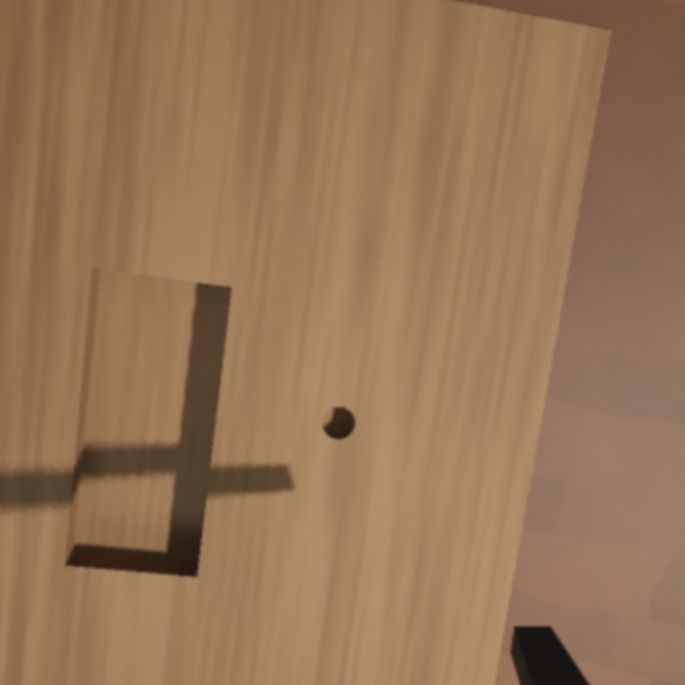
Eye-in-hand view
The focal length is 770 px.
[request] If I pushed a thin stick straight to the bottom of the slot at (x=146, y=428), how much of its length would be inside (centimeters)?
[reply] 1
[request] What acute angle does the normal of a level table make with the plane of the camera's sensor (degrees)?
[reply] 81
